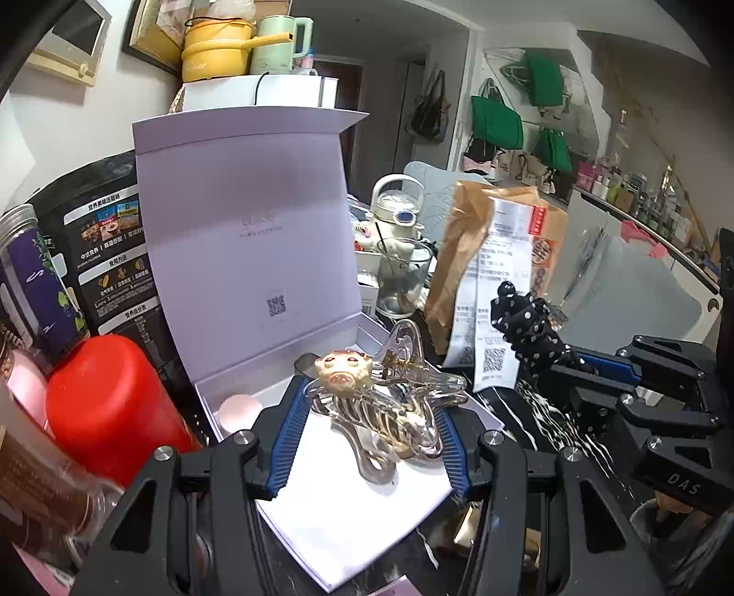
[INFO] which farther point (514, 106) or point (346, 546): point (514, 106)
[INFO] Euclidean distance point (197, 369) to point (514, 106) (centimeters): 245.9
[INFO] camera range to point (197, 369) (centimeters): 23.2
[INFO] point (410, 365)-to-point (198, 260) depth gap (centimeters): 11.1
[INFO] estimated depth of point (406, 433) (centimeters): 8.1
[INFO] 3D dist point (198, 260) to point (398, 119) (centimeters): 313.8
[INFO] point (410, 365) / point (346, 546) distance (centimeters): 20.2
